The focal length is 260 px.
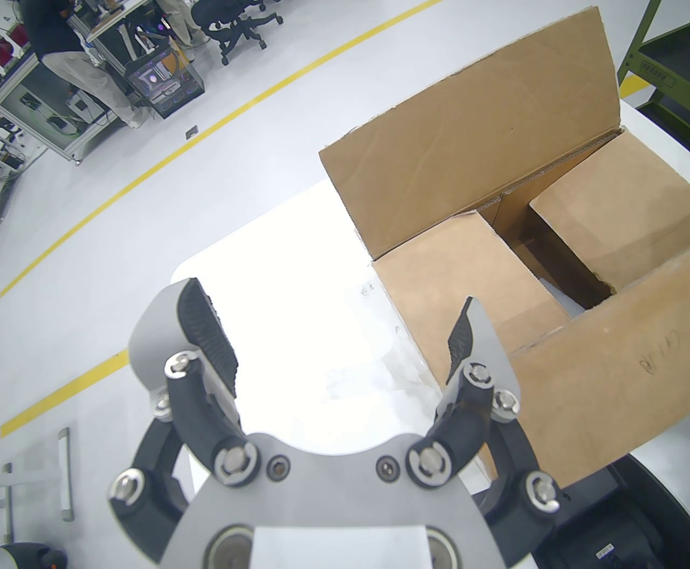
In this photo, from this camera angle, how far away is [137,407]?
4.095ft

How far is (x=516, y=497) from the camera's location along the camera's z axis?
6.4cm

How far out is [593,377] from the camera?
0.183 m

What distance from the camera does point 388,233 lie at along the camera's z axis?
0.271 meters

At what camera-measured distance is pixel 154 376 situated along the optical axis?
0.085 meters

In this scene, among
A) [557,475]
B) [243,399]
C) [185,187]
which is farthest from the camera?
[185,187]

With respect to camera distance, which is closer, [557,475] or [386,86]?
[557,475]

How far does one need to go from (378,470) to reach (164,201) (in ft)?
7.230

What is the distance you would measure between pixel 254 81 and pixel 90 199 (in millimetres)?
1736

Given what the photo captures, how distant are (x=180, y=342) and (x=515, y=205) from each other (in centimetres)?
36.0

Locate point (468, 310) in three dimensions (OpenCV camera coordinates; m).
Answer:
(0.057, 0.010, 0.109)

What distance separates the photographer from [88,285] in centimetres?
170.5

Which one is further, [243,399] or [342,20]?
[342,20]

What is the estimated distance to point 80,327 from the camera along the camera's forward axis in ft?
5.204

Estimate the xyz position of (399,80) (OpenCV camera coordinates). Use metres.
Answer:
(0.390, -1.263, 1.520)

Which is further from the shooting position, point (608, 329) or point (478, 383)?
point (608, 329)

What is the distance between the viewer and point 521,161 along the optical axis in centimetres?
26.0

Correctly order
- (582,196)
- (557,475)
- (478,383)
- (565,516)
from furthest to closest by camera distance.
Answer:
(565,516) > (582,196) > (557,475) > (478,383)

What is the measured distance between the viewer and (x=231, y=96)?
201.9 centimetres

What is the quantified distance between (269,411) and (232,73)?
9.287 feet

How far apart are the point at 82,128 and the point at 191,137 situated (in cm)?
142.5

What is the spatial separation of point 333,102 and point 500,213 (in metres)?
1.734

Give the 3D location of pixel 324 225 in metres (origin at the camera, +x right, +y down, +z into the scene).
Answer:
(-0.022, -0.124, 0.522)
